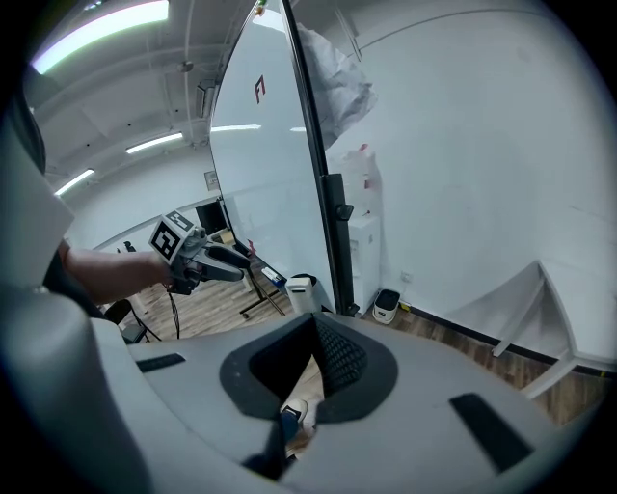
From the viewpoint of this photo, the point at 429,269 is 34 inches away.
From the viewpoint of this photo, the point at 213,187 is 144 inches away.
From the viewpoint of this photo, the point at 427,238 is 32 inches away.
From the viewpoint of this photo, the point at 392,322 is 42 inches away.
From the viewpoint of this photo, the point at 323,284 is 13 inches away.
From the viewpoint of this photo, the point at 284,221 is 14 inches away.
